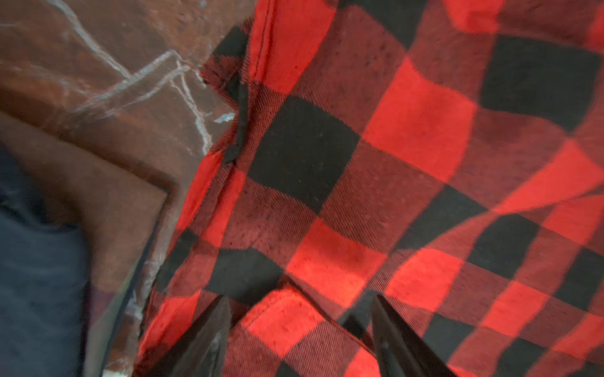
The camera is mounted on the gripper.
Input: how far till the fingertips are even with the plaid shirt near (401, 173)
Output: 27 mm.
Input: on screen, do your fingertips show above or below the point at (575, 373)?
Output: Above.
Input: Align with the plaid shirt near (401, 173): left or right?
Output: Right.
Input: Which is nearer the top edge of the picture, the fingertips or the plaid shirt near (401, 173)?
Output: The plaid shirt near (401, 173).
